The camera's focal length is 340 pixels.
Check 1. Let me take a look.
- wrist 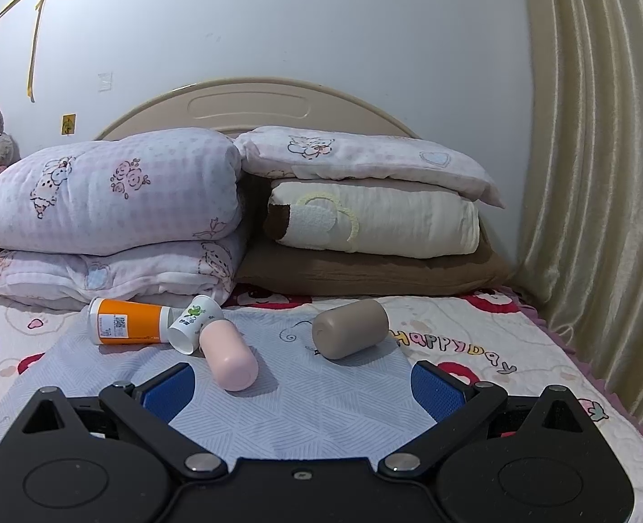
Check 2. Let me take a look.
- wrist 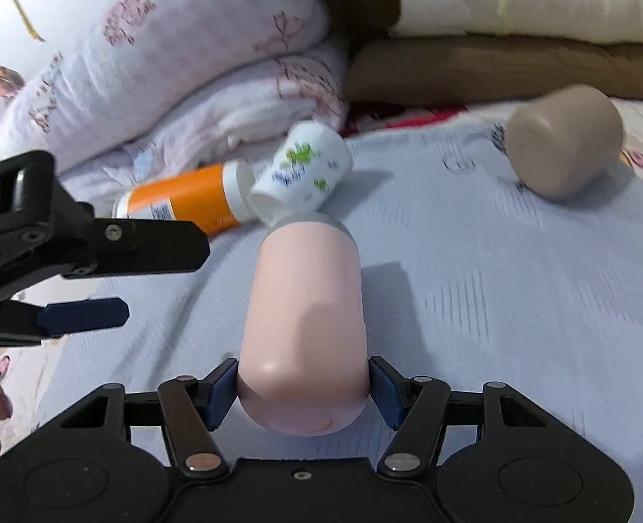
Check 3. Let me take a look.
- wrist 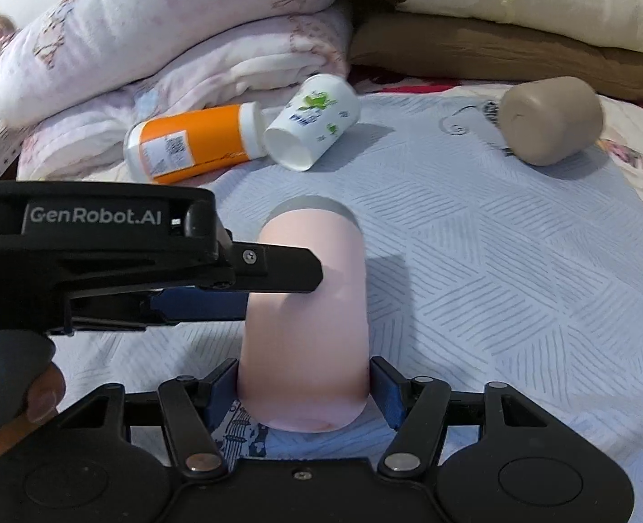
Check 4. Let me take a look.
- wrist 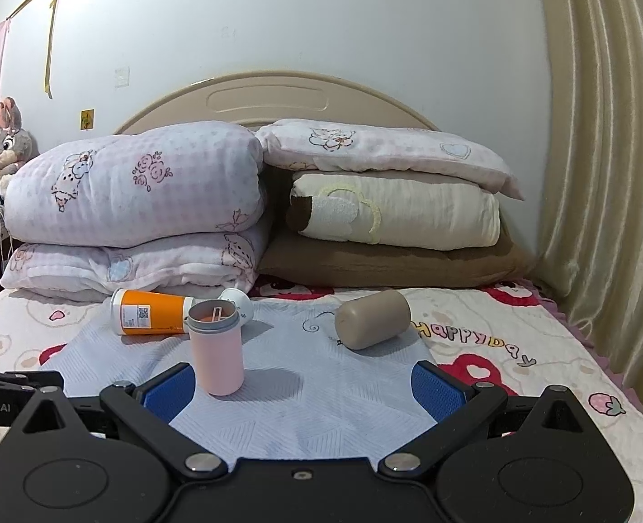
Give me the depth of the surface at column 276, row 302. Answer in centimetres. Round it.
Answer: 64cm
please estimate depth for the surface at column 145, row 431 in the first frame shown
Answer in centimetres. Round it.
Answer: 6cm
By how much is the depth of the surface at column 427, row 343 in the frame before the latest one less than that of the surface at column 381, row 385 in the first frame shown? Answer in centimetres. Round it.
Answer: 28cm
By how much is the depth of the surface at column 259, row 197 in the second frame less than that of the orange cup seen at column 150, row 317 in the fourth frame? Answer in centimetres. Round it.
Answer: 21cm
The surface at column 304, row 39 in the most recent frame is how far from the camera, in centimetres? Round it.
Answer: 101cm
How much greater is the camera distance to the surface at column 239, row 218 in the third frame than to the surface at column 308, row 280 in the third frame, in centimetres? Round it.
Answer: 17cm
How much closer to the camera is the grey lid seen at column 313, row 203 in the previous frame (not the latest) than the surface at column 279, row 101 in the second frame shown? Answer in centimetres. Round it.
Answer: 20cm
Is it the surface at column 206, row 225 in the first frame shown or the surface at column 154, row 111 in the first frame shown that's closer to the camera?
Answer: The surface at column 206, row 225 in the first frame shown
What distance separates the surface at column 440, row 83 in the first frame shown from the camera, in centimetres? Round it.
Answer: 108cm
